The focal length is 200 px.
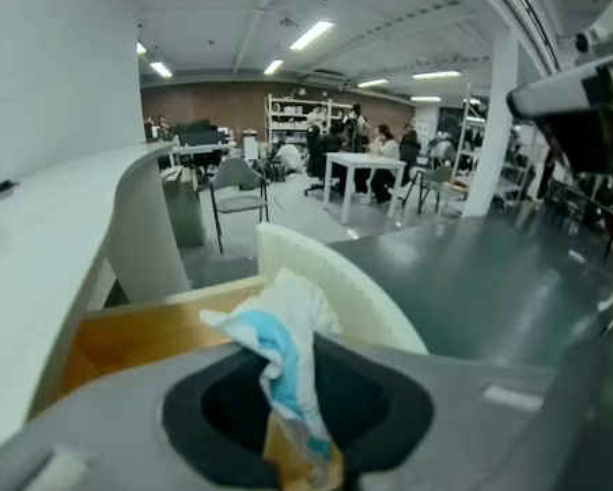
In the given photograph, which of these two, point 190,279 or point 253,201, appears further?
point 253,201

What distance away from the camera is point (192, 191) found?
1.510 metres

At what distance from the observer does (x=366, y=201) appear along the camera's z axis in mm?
3071

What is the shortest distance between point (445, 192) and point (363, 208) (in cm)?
138.6

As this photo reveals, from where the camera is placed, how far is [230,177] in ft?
5.770

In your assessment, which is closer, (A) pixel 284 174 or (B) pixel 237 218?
(B) pixel 237 218

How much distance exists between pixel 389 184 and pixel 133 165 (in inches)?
122.27

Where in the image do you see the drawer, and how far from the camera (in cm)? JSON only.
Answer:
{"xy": [133, 335], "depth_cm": 18.6}

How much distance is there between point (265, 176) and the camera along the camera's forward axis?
347.9 cm

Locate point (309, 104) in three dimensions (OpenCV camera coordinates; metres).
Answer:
(0.158, -3.886, 4.911)

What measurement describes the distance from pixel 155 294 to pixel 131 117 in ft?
4.798

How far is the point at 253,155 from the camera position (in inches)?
211.89

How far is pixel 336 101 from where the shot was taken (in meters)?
5.010

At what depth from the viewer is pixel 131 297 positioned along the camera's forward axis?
64.7cm

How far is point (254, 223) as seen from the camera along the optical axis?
2.234 meters

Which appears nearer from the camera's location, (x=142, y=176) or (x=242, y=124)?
(x=142, y=176)

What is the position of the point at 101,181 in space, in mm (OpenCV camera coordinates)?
(-240, -73, 164)

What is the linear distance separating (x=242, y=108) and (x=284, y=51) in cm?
196.2
